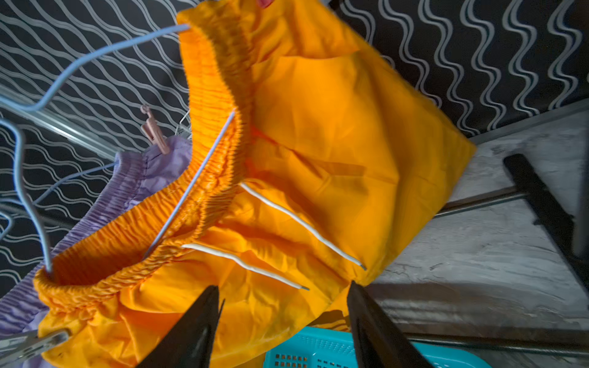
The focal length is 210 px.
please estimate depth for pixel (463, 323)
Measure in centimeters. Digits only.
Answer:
31.3
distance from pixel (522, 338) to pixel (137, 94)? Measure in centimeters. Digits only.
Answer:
82.1
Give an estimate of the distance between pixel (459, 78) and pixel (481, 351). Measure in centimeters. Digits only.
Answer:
40.1
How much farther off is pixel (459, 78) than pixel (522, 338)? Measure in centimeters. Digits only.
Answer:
9.3
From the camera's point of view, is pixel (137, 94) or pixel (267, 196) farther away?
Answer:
pixel (137, 94)
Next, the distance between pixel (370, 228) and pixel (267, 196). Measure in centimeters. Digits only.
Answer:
15.7
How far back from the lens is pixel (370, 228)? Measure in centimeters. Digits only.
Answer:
28.4
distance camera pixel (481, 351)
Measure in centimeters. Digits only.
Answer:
28.9
